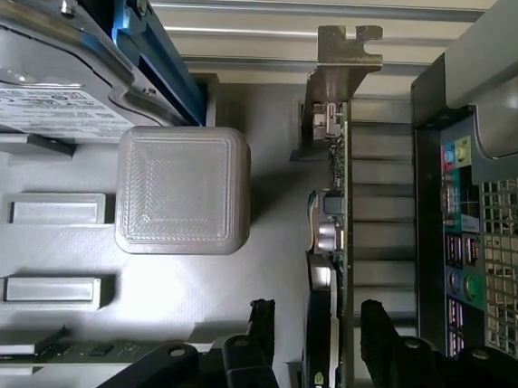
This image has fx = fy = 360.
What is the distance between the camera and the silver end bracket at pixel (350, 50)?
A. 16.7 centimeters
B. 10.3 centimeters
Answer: B
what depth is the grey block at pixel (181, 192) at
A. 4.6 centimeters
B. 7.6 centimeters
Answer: B
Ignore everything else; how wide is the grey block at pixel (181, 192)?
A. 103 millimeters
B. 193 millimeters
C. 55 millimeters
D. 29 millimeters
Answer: D
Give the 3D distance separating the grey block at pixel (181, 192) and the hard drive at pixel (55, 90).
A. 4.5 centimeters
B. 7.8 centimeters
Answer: B
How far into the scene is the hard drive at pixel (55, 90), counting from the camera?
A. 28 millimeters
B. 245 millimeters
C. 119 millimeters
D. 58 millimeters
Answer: C
